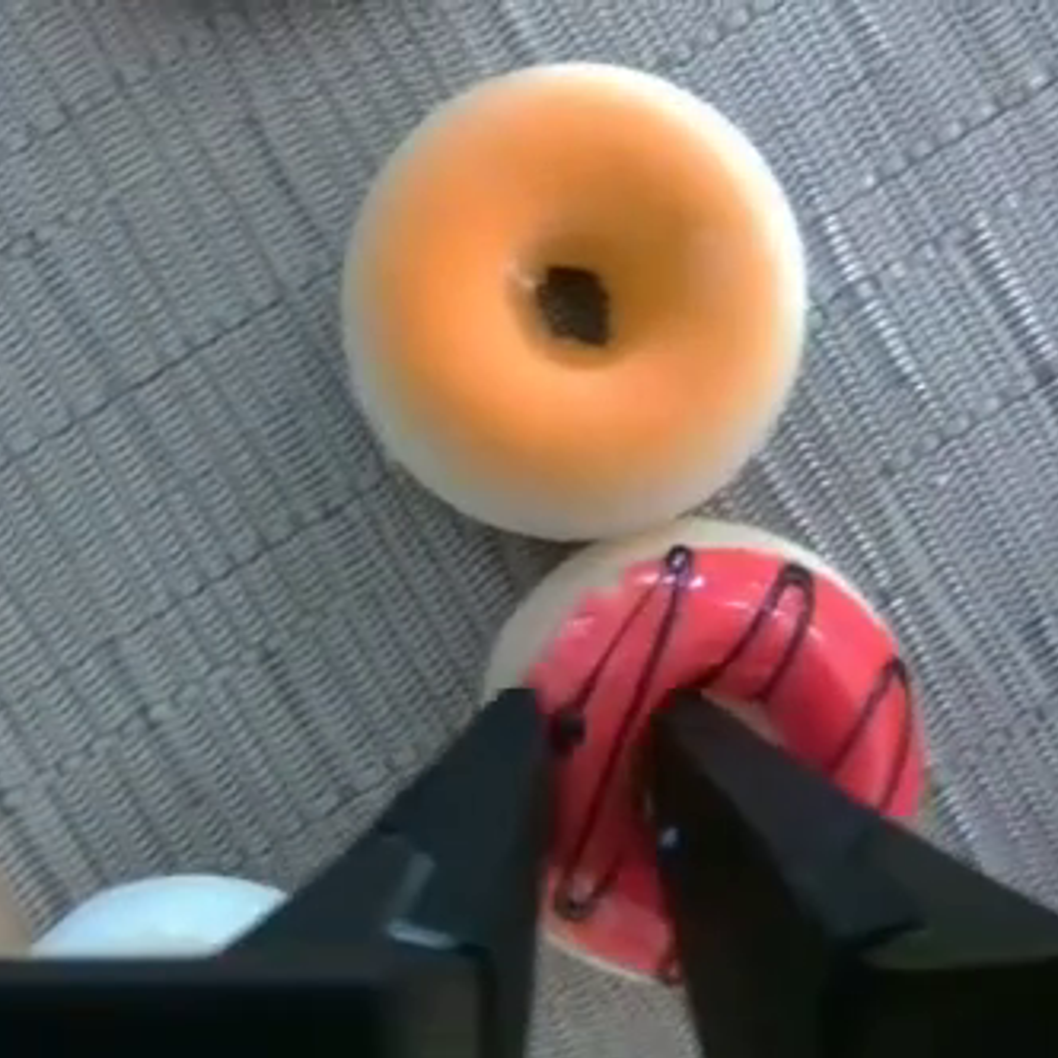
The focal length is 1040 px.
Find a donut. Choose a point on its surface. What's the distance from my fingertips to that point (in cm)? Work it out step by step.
Where the fingertips would meet: at (617, 746), depth ≈ 10.9 cm
Donut: at (575, 192), depth ≈ 9.4 cm
Forward = object depth − fingertip depth = 9.4 − 10.9 = -1.5 cm
Right of the fingertips ≈ -0.5 cm
Down from the fingertips ≈ -5.3 cm
Distance = √(forward² + right² + down²) = √((-1.5)² + (-0.5)² + (-5.3)²) = 5.5 cm
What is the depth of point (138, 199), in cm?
11.5
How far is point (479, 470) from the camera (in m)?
0.097
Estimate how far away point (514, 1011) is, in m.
0.074
